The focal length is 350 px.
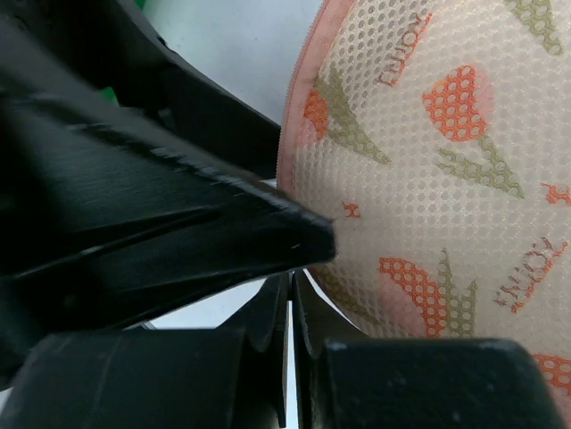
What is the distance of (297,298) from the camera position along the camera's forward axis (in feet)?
0.340

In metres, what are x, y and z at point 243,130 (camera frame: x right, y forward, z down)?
(-0.021, 0.147, -0.038)

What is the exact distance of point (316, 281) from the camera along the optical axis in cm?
12.6

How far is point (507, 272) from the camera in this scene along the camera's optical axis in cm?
9.0

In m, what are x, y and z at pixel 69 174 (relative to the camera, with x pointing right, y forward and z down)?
(-0.054, 0.083, -0.011)

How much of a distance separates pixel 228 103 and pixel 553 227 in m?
0.117

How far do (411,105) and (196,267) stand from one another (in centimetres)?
7.8

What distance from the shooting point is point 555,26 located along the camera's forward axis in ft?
0.275

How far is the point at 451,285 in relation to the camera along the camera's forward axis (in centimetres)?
9.9

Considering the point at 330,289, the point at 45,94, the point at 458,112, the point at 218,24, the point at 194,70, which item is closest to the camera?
the point at 45,94

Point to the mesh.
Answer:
[428, 179]

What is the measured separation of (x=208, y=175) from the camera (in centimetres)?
8.8

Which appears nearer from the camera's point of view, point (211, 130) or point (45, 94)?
point (45, 94)

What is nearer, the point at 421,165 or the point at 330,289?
the point at 421,165

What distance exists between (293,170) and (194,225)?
0.164 ft

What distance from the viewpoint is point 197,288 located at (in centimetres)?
10.2

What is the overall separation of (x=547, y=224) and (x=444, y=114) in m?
0.038

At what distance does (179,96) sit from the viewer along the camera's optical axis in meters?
0.140
